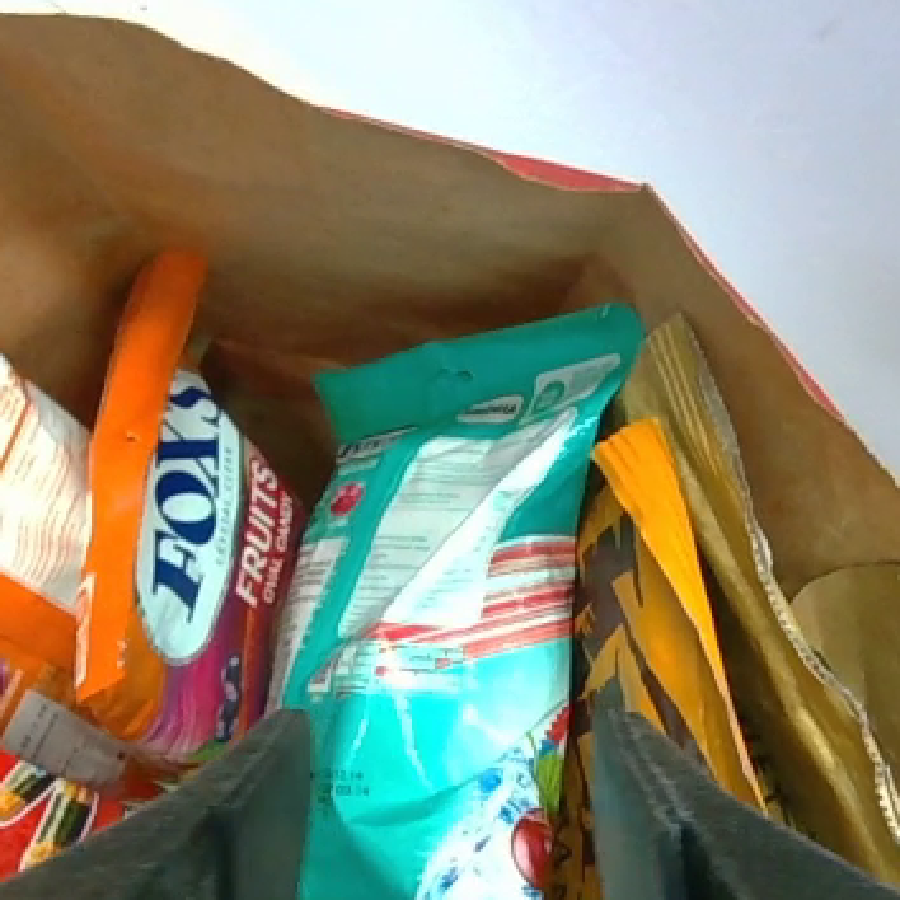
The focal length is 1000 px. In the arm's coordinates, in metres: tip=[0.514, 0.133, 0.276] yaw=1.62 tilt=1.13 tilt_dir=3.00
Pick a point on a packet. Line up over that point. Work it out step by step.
Packet: pixel (428, 611)
Where the gripper would land: (335, 753)
Error right in the image ≈ 0.019 m
Error up in the image ≈ 0.030 m
Image right, in the arm's axes = (cos(yaw), sin(yaw)) = (cos(1.62), sin(1.62)) = (-0.049, 0.999)
Image up, in the arm's axes = (-sin(yaw), cos(yaw)) = (-0.999, -0.049)
Move = error right × image right + error up × image up = 0.019 × (-0.049, 0.999) + 0.030 × (-0.999, -0.049) = (-0.031, 0.018) m
Target = tip + move = (0.514, 0.133) + (-0.031, 0.018) = (0.483, 0.151) m
Length of the move = √((-0.031)² + 0.018²) = 0.036 m
Lined up already (within 0.02 m)? 0.036 ≥ 0.02, so no
